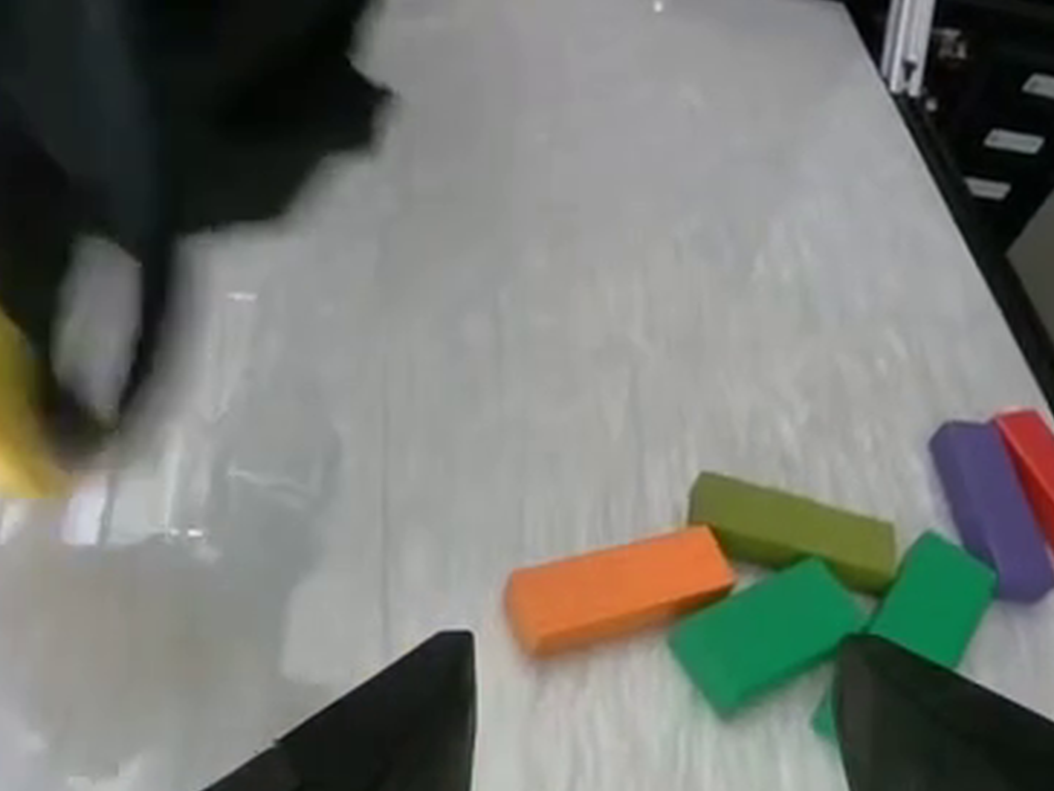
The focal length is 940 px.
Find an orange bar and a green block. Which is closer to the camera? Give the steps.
Orange bar: pixel (583, 598), depth ≈ 28.9 cm
Green block: pixel (777, 528), depth ≈ 32.1 cm
Comparison: 28.9 < 32.1
Closer to the camera: orange bar
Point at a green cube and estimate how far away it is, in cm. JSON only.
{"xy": [936, 601], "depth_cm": 31.6}
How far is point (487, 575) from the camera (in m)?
0.305
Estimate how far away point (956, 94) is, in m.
0.688
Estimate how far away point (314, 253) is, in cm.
37.6
